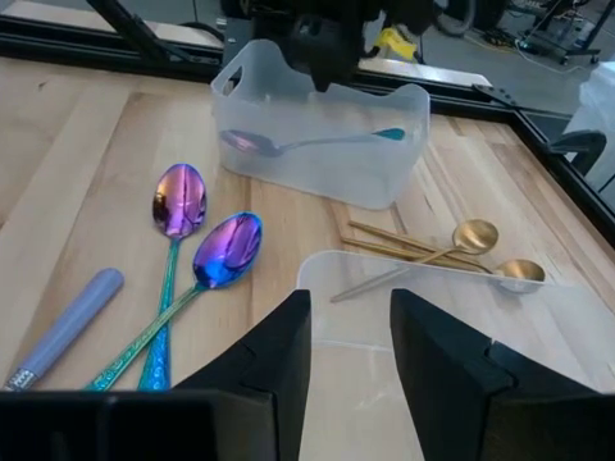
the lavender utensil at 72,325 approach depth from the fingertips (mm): 121
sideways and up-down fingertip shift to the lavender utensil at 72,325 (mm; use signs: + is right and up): [-161, -87]
